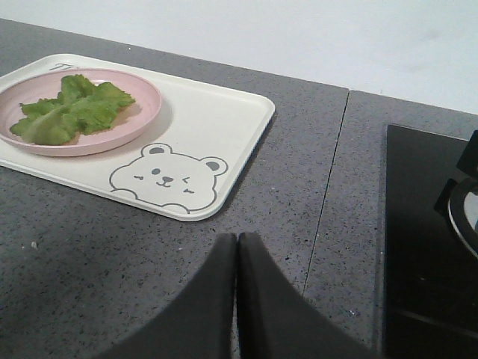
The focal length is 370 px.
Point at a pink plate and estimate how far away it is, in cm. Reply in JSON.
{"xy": [131, 123], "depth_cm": 46.8}
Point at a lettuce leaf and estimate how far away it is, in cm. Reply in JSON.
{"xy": [85, 108], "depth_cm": 44.6}
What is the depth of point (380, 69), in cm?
59.4
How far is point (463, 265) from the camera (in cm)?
33.0
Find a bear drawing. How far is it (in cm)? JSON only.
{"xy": [176, 182], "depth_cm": 39.1}
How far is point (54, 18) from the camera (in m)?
0.729
